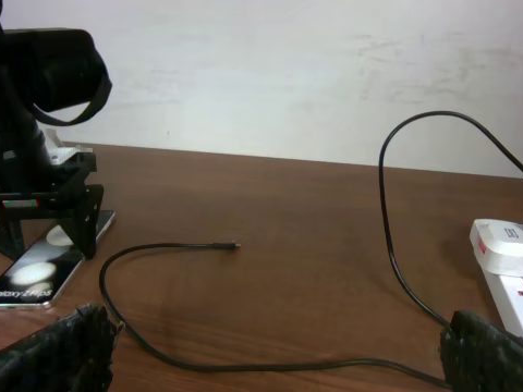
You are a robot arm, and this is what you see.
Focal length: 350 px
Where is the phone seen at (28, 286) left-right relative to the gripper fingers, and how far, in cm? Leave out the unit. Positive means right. -25.2
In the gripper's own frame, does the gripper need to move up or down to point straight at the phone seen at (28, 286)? down
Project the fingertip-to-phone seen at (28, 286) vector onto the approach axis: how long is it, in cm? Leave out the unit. 20.5
